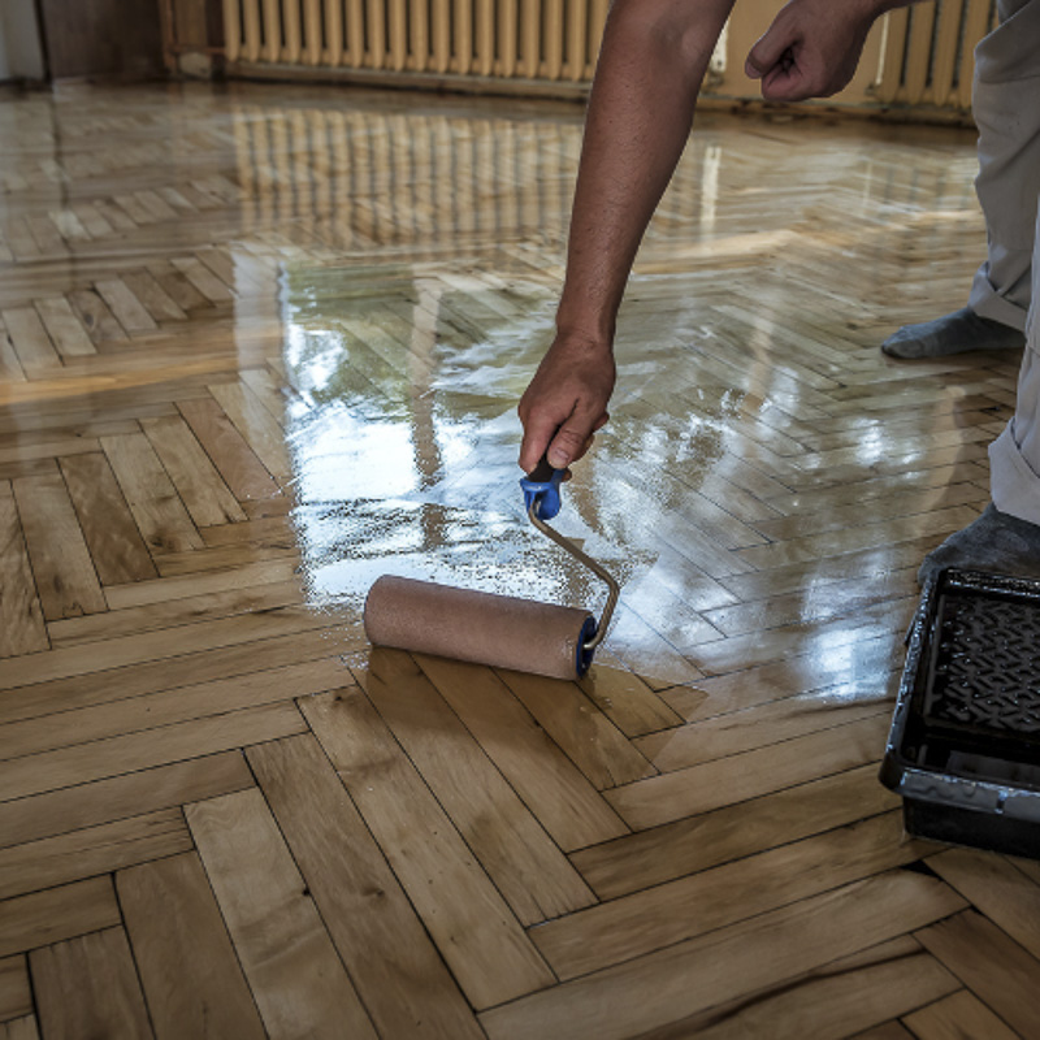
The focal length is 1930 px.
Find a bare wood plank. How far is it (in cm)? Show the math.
Pixel: (722, 895)
Edges: (542, 953), (917, 844)
Apparent span = sqrt((917 - 542)**2 + (953 - 844)**2) = 391 px
True span ~ 29.3 cm
Distance = focal length * true span / apparent span = 1930 * 29.3 / 391 = 144.6 cm
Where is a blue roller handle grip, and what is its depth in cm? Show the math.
Pixel: (542, 489)
Edges: (542, 455), (544, 519)
Apparent span = sqrt((544 - 542)**2 + (519 - 455)**2) = 64 px
True span ~ 5.2 cm
Distance = focal length * true span / apparent span = 1930 * 5.2 / 64 = 156.8 cm
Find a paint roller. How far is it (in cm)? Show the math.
Pixel: (492, 611)
Edges: (367, 632), (616, 588)
Apparent span = sqrt((616 - 367)**2 + (632 - 588)**2) = 253 px
True span ~ 22.2 cm
Distance = focal length * true span / apparent span = 1930 * 22.2 / 253 = 169.4 cm
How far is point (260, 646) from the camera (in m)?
1.75
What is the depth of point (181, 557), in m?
1.92
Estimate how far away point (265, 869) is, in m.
1.47
